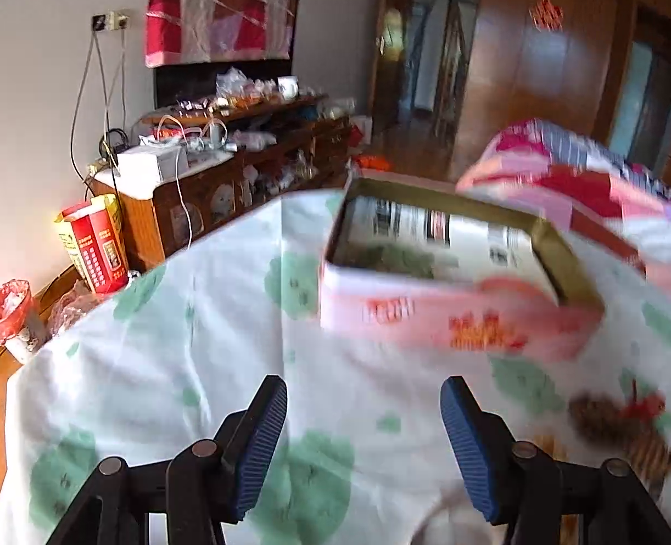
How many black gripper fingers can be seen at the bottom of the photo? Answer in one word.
Two

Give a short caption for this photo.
Robot gripper over a cloth-covered table

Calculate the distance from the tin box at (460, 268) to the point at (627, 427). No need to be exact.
19 cm

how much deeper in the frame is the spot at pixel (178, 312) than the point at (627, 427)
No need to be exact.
8 cm

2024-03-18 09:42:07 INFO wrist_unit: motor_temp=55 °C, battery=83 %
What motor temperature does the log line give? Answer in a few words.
55 °C

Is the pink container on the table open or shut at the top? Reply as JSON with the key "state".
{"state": "open"}

